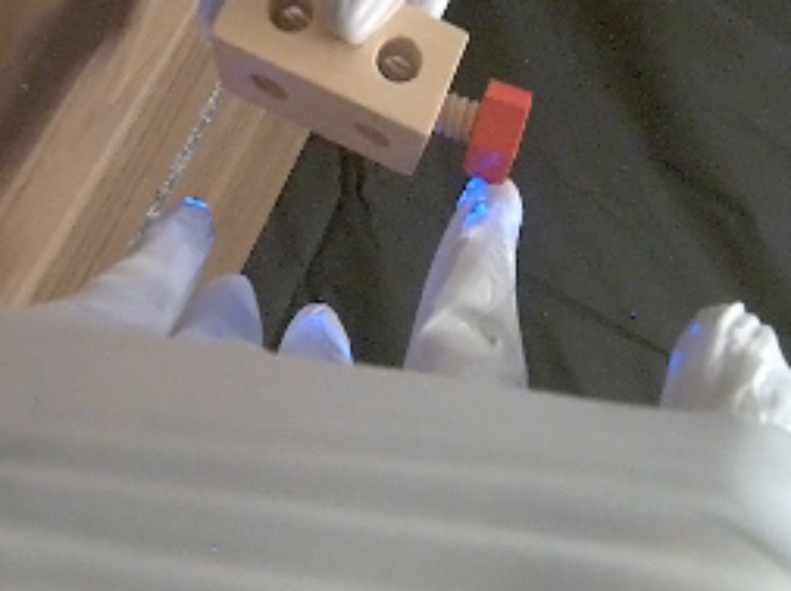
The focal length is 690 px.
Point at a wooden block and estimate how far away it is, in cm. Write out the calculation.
Location: (357, 95)
Edges: (227, 5), (439, 105)
Apparent size = √((439 − 227)² + (105 − 5)²) = 234 px
Real size ≈ 5.8 cm
Depth = focal length × real size / apparent size = 690 × 5.8 / 234 = 17.1 cm
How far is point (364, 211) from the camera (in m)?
0.656
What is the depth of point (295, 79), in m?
0.177
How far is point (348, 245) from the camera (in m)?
0.645
